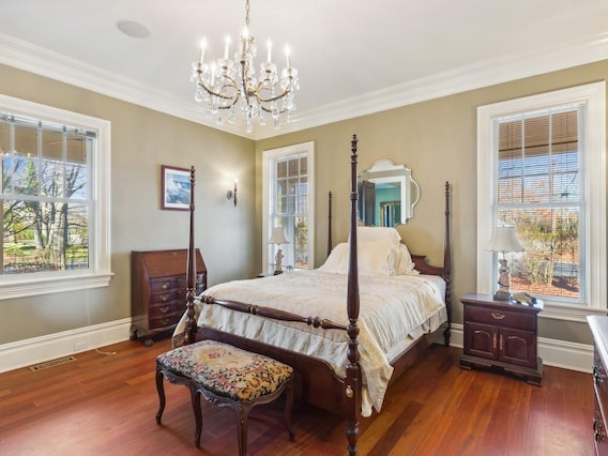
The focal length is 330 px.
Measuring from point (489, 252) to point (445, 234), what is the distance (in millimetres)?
495

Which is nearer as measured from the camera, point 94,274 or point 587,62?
point 587,62

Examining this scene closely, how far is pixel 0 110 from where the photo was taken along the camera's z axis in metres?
3.01

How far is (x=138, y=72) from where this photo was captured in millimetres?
3546

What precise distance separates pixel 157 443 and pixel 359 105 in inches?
158

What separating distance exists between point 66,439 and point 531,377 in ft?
11.1

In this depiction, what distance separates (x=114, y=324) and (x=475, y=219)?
4.17 meters

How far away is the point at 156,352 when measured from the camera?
3.44m

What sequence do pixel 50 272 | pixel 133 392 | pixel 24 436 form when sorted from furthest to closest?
pixel 50 272, pixel 133 392, pixel 24 436

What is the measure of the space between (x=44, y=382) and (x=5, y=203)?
5.49 feet

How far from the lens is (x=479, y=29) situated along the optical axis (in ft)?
9.02

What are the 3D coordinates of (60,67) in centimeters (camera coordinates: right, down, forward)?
(-243, -160, 329)

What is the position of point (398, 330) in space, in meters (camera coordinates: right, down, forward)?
(0.68, 0.73, 2.32)

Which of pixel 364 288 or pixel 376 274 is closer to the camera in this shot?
pixel 364 288

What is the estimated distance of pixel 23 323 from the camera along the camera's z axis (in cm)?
311

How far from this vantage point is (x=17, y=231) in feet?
10.4

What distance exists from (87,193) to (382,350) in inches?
137

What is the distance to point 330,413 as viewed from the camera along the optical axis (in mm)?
2283

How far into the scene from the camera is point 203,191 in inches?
183

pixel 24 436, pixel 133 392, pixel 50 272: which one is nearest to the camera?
pixel 24 436

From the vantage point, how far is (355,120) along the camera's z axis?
4.35m

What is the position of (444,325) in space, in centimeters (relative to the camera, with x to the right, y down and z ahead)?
(155, 107, 356)

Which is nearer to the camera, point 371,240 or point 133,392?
point 133,392
